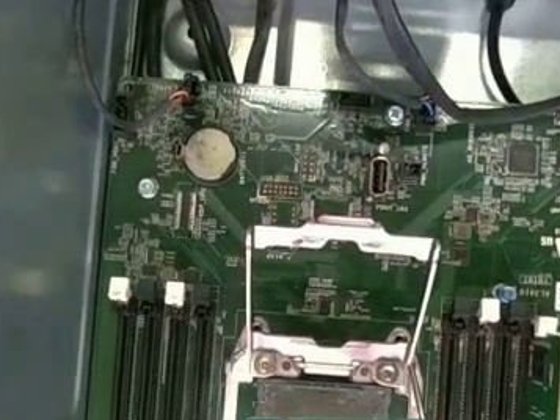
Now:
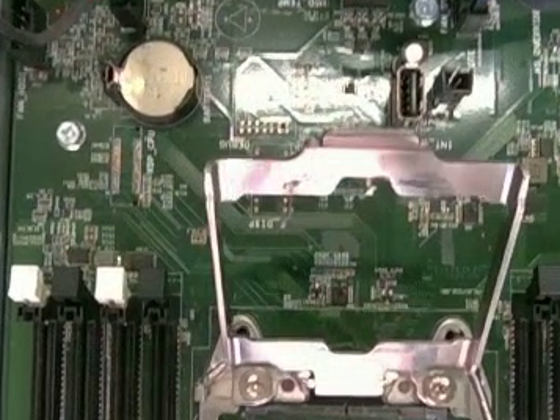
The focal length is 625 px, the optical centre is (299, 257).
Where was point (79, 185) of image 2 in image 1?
[151, 222]
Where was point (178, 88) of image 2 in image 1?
[223, 161]
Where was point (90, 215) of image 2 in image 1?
[158, 243]
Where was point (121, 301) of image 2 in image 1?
[180, 304]
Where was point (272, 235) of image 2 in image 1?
[281, 264]
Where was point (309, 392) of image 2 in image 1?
[301, 371]
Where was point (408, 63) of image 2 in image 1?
[379, 155]
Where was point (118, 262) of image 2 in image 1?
[176, 276]
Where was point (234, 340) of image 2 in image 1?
[253, 334]
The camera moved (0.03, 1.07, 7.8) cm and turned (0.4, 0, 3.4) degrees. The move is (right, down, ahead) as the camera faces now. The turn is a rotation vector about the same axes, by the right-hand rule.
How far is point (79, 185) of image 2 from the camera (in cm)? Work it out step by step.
Same point in image 1: (151, 222)
Lens distortion: small
Corrected for the turn = (151, 222) rotated by (-0.4, 0, -3.4) degrees = (149, 235)
Parallax in x = 149 − 79 = 70 px
Pixels from centre = 149 − 299 = -150 px
Depth = (focal length × move right − pixels from centre × move ahead) / parallax = (625 × 0.03 − (-150) × 7.8) / 70 = (18.75 − (-1170)) / 70 = 1188.75 / 70 = 17.0 cm
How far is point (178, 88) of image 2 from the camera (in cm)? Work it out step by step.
Same point in image 1: (223, 161)
Lens distortion: small
Corrected for the turn = (223, 161) rotated by (-0.4, 0, -3.4) degrees = (218, 170)
Parallax in y = 170 − 88 = 82 px
Pixels from centre = 170 − 257 = -87 px
Depth = (focal length × move down − pixels from centre × move ahead) / parallax = (625 × 1.07 − (-87) × 7.8) / 82 = (668.75 − (-678.6)) / 82 = 1347.35 / 82 = 16.4 cm
